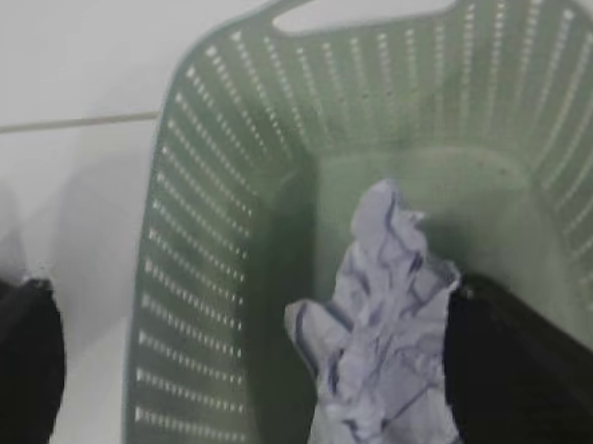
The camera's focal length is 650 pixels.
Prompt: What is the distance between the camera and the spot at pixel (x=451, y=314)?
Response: Roughly 121 mm

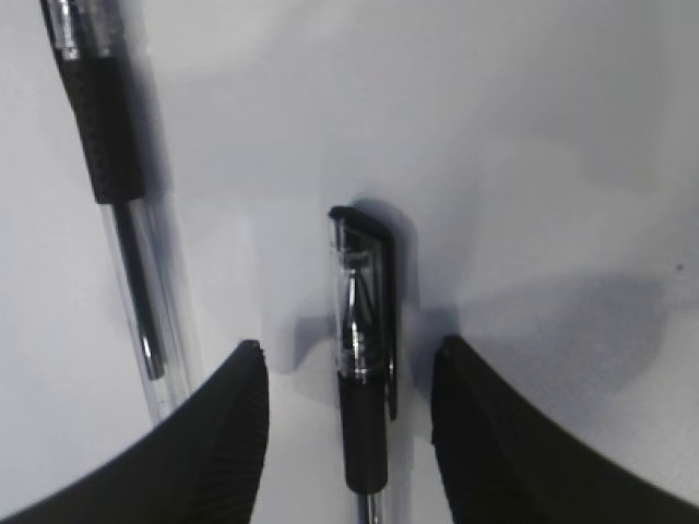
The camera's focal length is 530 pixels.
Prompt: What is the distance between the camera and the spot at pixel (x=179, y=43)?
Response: Roughly 112 mm

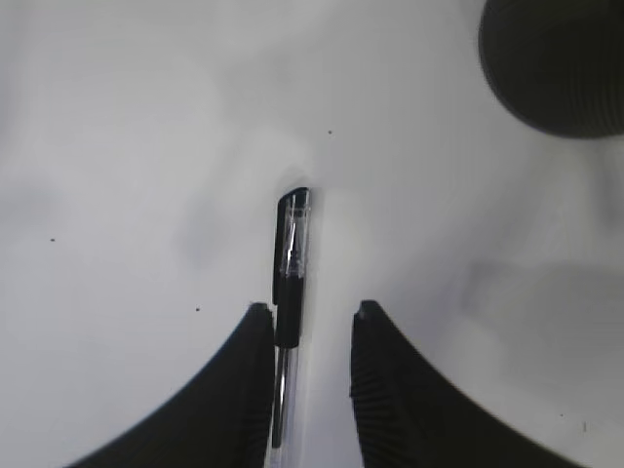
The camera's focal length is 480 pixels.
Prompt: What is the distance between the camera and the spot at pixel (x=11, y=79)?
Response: Roughly 216 mm

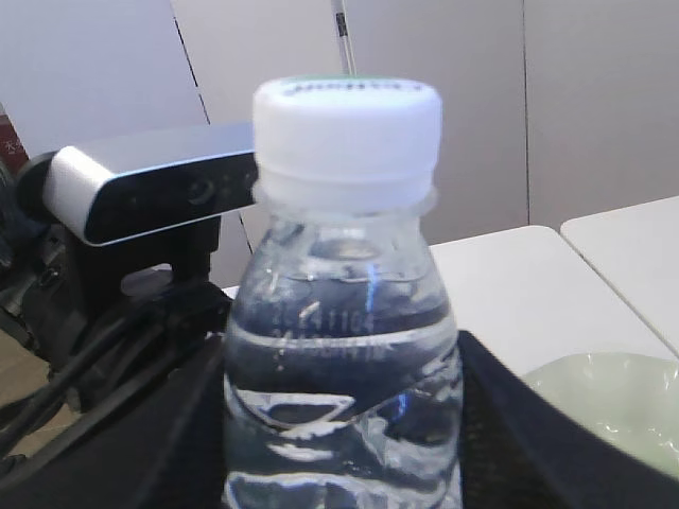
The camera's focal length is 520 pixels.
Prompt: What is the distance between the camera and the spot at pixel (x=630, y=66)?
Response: Roughly 1119 mm

